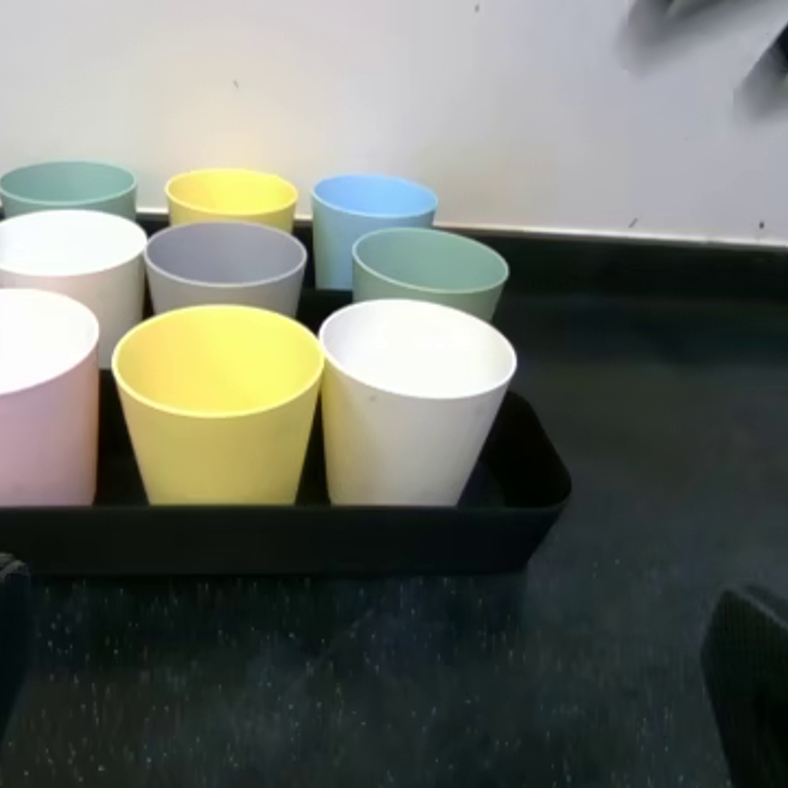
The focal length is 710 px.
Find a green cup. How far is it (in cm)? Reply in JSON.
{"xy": [419, 263], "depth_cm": 40.2}
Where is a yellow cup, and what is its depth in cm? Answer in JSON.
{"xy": [219, 364], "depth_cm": 30.4}
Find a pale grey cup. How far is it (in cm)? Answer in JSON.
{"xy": [219, 261], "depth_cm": 38.5}
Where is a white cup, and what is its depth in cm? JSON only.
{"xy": [423, 362], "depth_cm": 32.3}
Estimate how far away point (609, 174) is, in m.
0.515
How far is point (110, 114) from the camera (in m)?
0.470
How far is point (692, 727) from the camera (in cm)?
24.8
